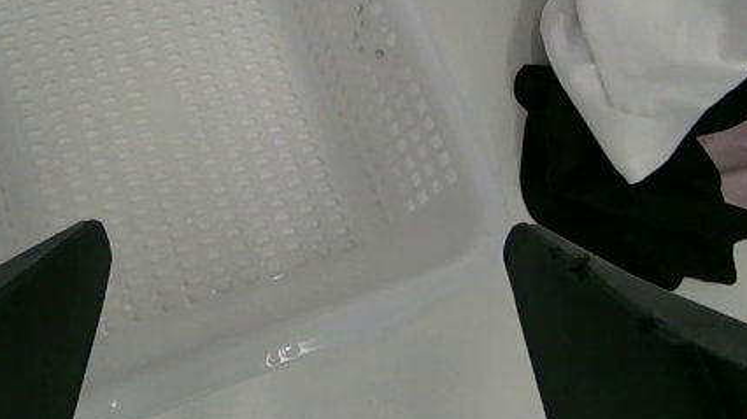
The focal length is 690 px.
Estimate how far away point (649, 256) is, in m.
0.435
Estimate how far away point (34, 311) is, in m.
0.111
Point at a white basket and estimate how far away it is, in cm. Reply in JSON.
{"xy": [134, 7], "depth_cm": 44.8}
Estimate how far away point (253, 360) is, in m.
0.286
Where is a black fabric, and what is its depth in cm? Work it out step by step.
Position in the image: (667, 227)
Opposite edges: (525, 137), (735, 243)
Apparent span = √((735 - 525)² + (243 - 137)²) = 235 px
Real span ≈ 14.9 cm
Distance from the camera = focal length · real span / apparent span = 690 · 14.9 / 235 = 43.7 cm
